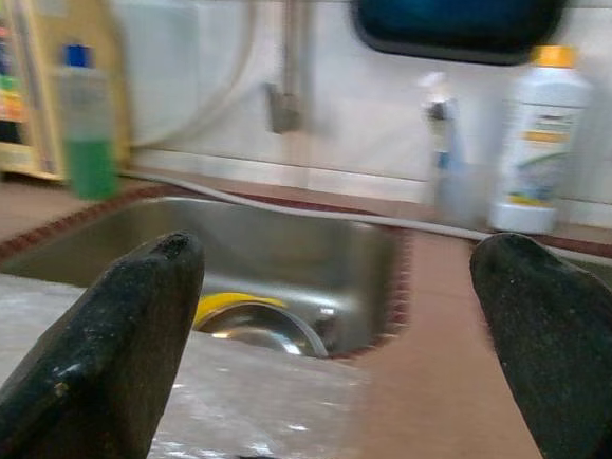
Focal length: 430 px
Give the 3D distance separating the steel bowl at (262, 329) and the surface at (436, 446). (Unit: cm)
28.8cm
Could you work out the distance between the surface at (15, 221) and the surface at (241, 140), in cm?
34.0cm
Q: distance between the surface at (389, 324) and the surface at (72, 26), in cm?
56.2cm
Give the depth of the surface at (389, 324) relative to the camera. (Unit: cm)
35.6cm
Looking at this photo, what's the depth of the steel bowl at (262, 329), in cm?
49.7cm
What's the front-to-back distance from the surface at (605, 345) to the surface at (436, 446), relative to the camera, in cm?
17.5cm
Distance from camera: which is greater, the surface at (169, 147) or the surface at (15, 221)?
the surface at (169, 147)
